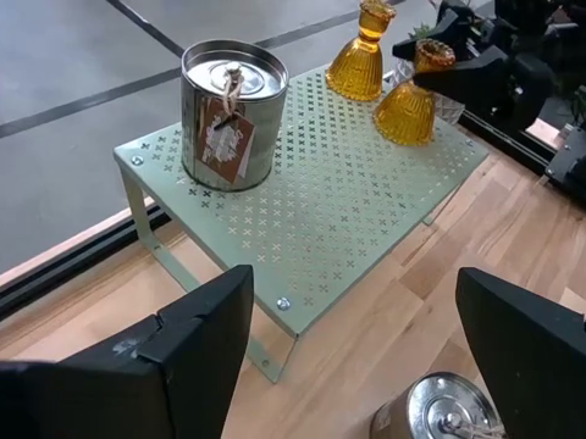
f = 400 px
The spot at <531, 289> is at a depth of 50 cm.
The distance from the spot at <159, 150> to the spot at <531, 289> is 48 cm.
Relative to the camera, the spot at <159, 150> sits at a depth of 34 cm.
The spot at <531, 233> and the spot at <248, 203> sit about 46 cm from each other.
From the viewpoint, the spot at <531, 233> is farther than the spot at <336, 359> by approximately 17 cm.
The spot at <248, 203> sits 33 cm from the camera.
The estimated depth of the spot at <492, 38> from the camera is 38 cm.
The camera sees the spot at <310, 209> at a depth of 33 cm.
